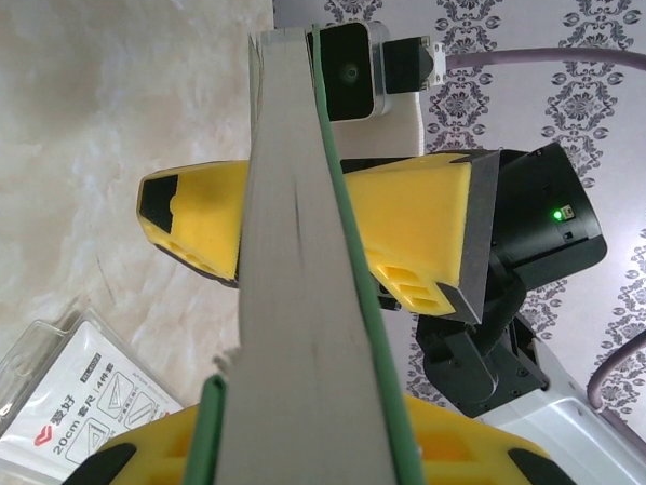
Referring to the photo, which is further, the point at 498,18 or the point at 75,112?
the point at 498,18

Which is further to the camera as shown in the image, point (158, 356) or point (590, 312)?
point (590, 312)

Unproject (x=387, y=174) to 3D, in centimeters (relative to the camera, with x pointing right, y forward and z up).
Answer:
(1.8, 11.7, 1.9)

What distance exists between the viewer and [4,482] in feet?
0.689

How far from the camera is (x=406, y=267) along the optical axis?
0.117 m

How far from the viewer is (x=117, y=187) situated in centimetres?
26.6

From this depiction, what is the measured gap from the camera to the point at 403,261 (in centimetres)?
11.5

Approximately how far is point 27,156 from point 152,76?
112 millimetres

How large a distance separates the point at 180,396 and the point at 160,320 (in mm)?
79

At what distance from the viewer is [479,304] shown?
0.447ft

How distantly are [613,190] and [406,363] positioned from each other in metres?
0.397

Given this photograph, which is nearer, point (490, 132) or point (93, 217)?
point (93, 217)

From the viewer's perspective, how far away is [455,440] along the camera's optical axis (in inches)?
2.76

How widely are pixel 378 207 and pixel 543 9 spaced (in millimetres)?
472

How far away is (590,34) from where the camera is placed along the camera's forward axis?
1.485 feet

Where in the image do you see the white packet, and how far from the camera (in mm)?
[77, 421], 251 mm

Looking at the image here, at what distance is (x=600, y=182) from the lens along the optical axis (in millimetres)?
511

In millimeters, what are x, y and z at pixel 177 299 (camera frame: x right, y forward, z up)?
(-117, 341, -46)
